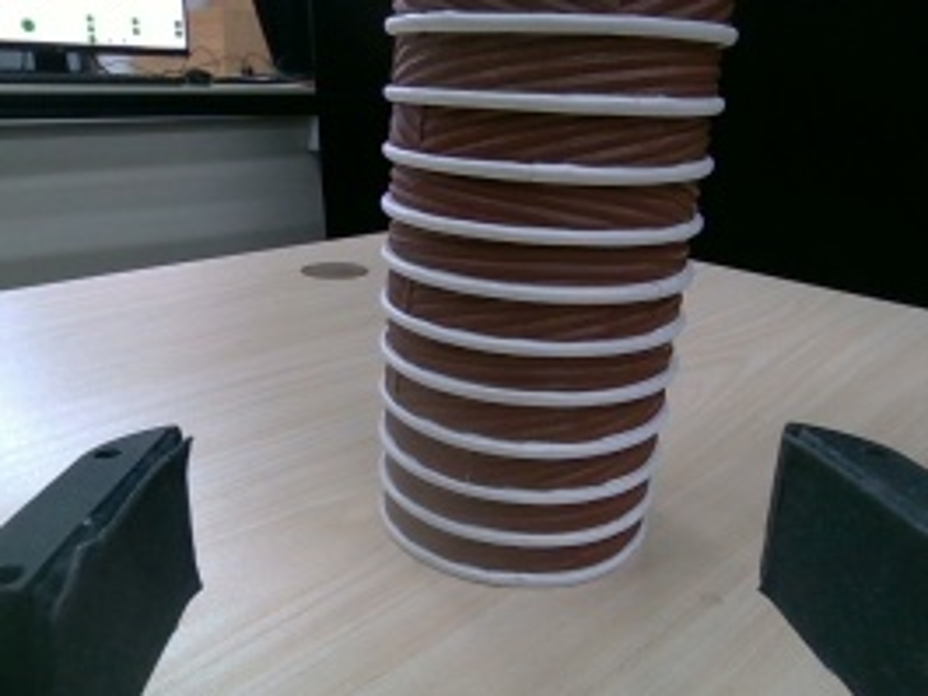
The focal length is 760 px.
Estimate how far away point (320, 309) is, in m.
0.458
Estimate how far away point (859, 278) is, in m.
0.788
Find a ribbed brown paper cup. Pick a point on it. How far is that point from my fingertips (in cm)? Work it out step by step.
Where the fingertips would meet: pixel (471, 470), depth ≈ 11.4 cm
Ribbed brown paper cup: pixel (551, 96), depth ≈ 16.4 cm
Forward = object depth - fingertip depth = 16.4 - 11.4 = 5.0 cm
Right of the fingertips ≈ 2.2 cm
Down from the fingertips ≈ -7.8 cm
Distance = sqrt(forward^2 + right^2 + down^2) = sqrt(5.0^2 + 2.2^2 + (-7.8)^2) = 9.5 cm
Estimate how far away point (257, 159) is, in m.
1.746
